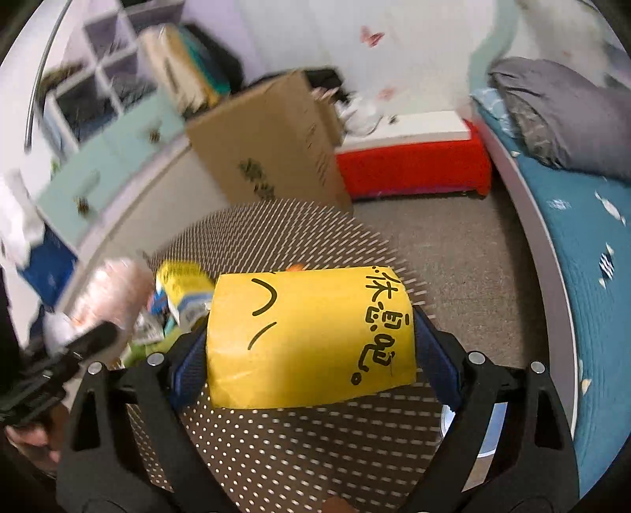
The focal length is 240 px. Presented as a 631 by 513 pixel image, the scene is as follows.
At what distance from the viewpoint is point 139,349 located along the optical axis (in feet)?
0.746

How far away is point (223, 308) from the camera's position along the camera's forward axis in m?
0.096

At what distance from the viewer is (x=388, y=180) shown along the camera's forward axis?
3.920ft

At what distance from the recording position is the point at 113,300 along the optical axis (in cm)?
12.6

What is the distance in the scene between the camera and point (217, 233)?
0.396 m

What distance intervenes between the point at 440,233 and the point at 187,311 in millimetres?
1131

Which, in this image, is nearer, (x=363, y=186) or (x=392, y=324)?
(x=392, y=324)

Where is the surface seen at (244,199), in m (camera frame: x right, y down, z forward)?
(-0.328, -0.197, 1.054)

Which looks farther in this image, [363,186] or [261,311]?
[363,186]

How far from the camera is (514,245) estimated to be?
861mm

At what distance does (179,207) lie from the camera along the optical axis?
0.858 metres

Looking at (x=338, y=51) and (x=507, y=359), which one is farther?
(x=338, y=51)

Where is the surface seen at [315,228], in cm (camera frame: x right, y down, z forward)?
(-0.2, -2.0, 31.6)

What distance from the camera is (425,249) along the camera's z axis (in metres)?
1.052

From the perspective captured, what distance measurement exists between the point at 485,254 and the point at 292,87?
106.9cm

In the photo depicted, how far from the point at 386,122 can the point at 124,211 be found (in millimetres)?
1288

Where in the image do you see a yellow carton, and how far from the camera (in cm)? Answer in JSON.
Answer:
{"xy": [312, 336], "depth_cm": 9.1}

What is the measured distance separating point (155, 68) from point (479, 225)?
5.604ft
